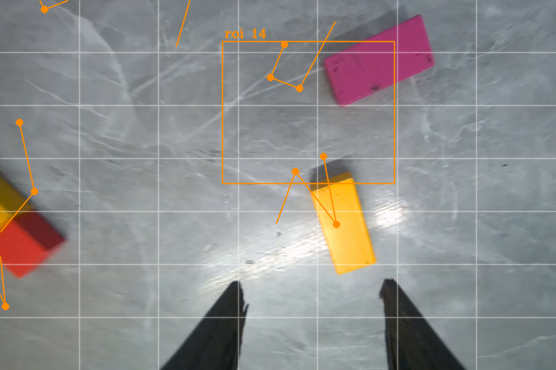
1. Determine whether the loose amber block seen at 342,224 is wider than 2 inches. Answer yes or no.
No.
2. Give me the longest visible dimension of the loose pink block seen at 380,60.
2.4 inches.
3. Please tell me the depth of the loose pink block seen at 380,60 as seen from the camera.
5.7 inches.
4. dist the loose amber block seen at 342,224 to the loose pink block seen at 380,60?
3.9 inches.
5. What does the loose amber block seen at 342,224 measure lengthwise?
2.4 inches.
